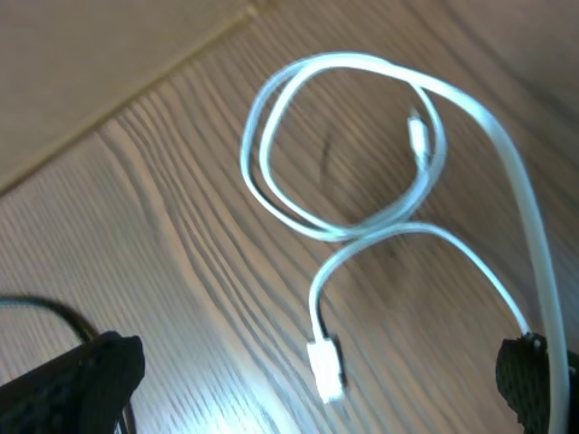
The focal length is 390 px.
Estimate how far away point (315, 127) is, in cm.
23.2
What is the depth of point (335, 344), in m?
0.207
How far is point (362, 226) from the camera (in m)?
0.217
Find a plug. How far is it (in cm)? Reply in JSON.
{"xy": [323, 351], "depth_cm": 20.6}
